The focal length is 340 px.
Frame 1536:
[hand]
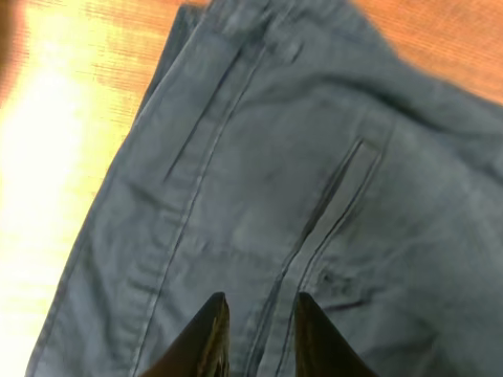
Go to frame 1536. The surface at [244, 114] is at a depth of 17 centimeters.
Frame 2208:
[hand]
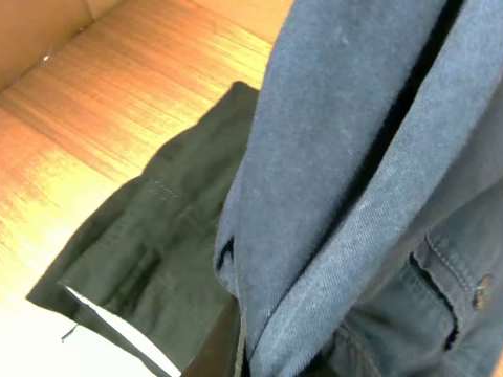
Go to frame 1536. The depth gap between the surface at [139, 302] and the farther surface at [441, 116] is 3 centimeters.
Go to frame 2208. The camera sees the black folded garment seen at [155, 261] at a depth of 27 centimeters.
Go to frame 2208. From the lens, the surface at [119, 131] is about 40 centimeters away.
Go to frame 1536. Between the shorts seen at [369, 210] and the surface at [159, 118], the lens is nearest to the surface at [159, 118].
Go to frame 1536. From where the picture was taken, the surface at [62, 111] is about 16 centimeters away.
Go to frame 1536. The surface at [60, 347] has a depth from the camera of 16 centimeters.
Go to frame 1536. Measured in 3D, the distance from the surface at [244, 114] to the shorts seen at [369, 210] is 9 centimeters.
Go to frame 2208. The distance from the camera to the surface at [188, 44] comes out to 46 centimeters.
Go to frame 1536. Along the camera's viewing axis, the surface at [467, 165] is 21 centimeters out.
